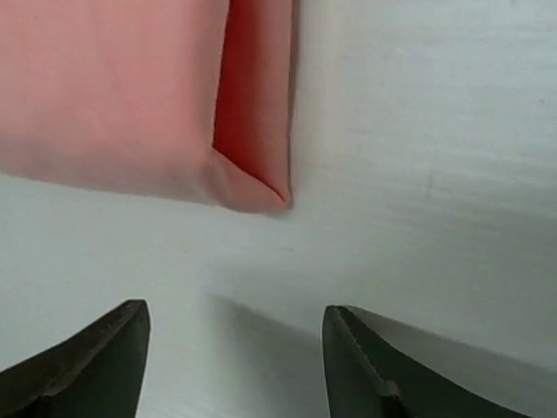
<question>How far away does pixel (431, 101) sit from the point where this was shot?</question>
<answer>Looks like 12.5cm.</answer>
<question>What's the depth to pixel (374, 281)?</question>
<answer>That's 14.1cm.</answer>
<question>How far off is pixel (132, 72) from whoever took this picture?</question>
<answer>Maybe 13.6cm.</answer>
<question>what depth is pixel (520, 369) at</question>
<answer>12.4cm or so.</answer>
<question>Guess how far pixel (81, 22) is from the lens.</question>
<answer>It's about 14.5cm away.</answer>
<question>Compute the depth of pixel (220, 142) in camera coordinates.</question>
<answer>15.4cm or so.</answer>
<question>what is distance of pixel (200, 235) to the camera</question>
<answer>Looks like 17.3cm.</answer>
